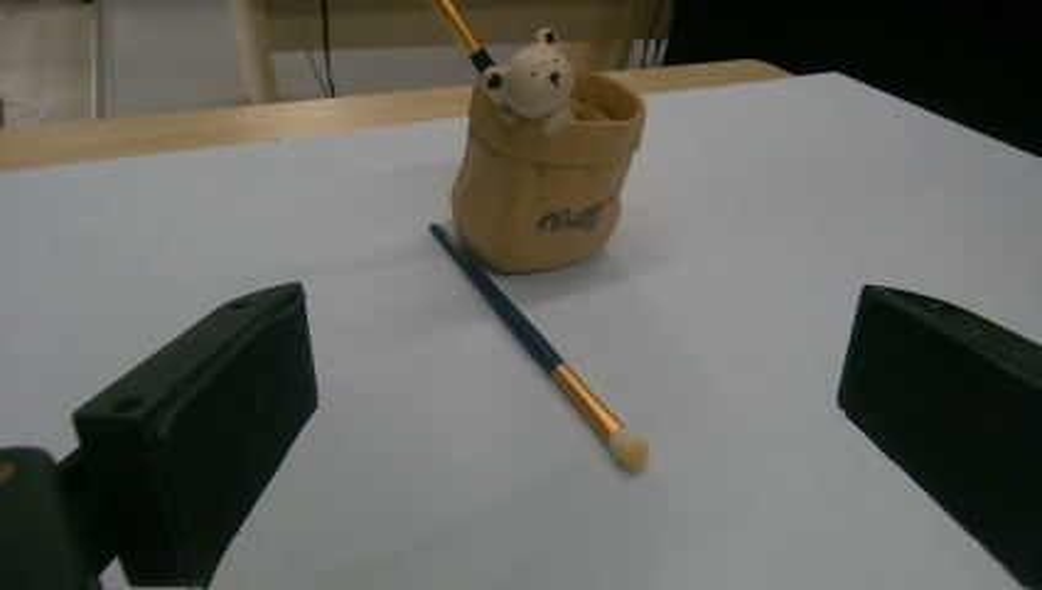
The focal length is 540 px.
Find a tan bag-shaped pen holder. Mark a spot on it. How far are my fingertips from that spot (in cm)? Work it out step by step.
Where the fingertips would meet: at (568, 304), depth ≈ 11.2 cm
Tan bag-shaped pen holder: at (536, 190), depth ≈ 22.5 cm
Forward = object depth − fingertip depth = 22.5 − 11.2 = 11.3 cm
Right of the fingertips ≈ -0.3 cm
Down from the fingertips ≈ -4.6 cm
Total distance = √(forward² + right² + down²) = √(11.3² + (-0.3)² + (-4.6)²) = 12.2 cm
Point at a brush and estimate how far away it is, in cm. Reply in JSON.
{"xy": [627, 448], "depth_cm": 18.4}
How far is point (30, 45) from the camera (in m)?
2.015
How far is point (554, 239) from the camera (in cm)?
24.2
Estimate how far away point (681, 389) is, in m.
0.217
